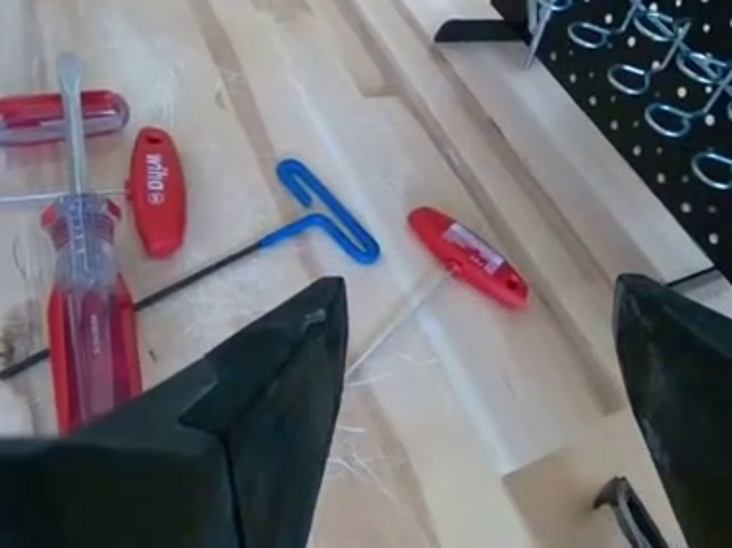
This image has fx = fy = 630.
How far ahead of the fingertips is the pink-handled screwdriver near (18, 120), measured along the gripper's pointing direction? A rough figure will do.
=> 19 cm
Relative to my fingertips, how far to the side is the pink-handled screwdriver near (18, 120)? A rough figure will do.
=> 21 cm to the left
